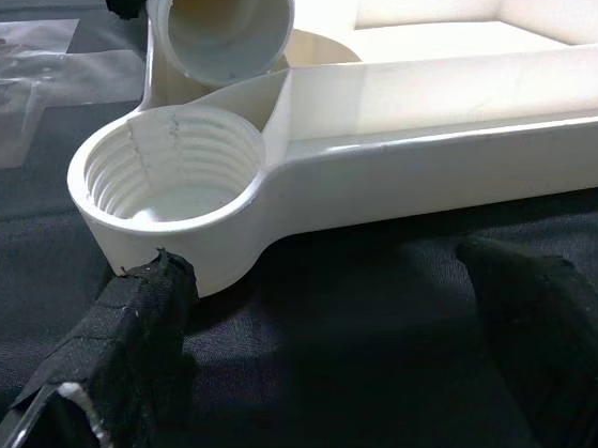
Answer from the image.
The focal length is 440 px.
depth reading for the empty threaded corner socket @ x=171, y=179: 17.3 centimeters
Euclidean point x=303, y=313–the empty threaded corner socket @ x=171, y=179: 7.5 centimeters
measured depth of point x=303, y=313: 15.0 centimeters
camera-to-point x=65, y=276 distance: 15.7 centimeters
point x=230, y=94 depth value: 17.3 centimeters
point x=323, y=298 to point x=230, y=94 straight line: 8.8 centimeters
depth order point x=395, y=142 vs point x=527, y=376 - farther: Point x=395, y=142
point x=139, y=160 distance from lens: 16.3 centimeters
